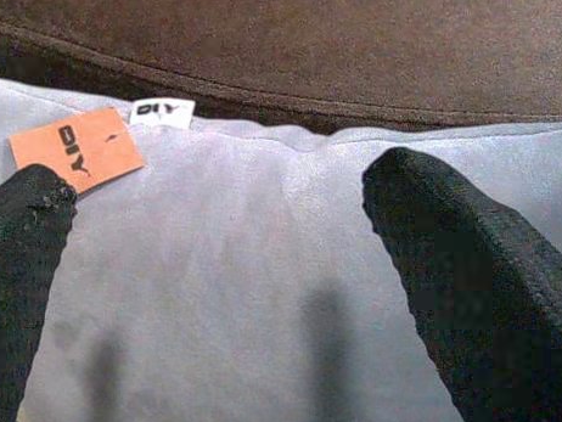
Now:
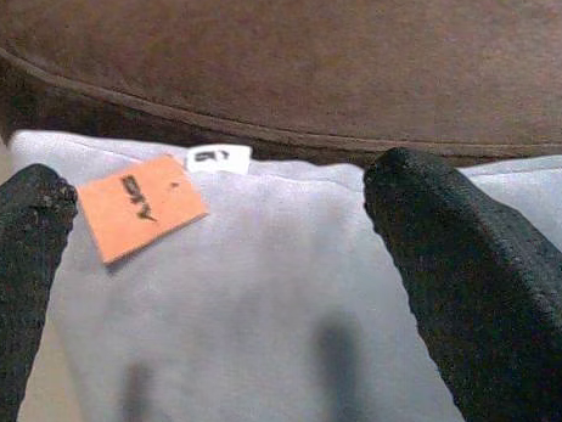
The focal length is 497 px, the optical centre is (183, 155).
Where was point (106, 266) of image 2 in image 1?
hidden
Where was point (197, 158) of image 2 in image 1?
[139, 111]
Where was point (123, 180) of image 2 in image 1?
[60, 130]
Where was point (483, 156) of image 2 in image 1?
[435, 122]
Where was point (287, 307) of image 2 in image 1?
[221, 264]
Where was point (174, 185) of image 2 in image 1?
[112, 137]
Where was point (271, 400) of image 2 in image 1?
[199, 360]
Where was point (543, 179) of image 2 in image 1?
[488, 142]
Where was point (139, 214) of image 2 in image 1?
[72, 165]
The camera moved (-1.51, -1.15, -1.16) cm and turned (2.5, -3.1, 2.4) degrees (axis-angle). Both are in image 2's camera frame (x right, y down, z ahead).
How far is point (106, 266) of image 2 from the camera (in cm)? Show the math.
Match in image 1: hidden, so can't triangulate
Depth by eye: about 22.3 cm
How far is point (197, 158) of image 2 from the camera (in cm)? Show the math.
Match in image 1: (139, 111)
Lens distortion: small
Without the rotation = (139, 111) rotated by (-2.5, 3.1, -2.4) degrees = (165, 134)
Shift in x = 165 - 197 = -32 px
Pixels from centre = 165 - 183 = -18 px
Depth = (focal length * move right - pixels from centre * move ahead) / shift = (497 * (-1.51) - (-18) * (-1.16)) / (-32) = (-750.47 - 20.88) / (-32) = -771.35 / (-32) = 24.1 cm
